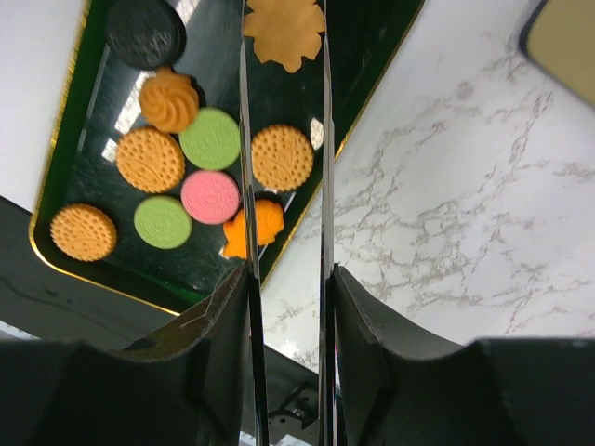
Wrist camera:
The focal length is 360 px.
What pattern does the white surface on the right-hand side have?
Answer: Grey marble veining
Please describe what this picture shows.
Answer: A gripper with two long, thin fingers reaches over a dark green tray with a gold-coloured rim, which holds assorted round and shaped items resembling cookies in orange, green, pink and black, beside a white marbled surface.
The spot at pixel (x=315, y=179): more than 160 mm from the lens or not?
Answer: Yes
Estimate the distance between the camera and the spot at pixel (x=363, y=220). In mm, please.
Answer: 306 mm
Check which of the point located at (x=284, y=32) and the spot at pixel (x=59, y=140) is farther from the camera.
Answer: The spot at pixel (x=59, y=140)
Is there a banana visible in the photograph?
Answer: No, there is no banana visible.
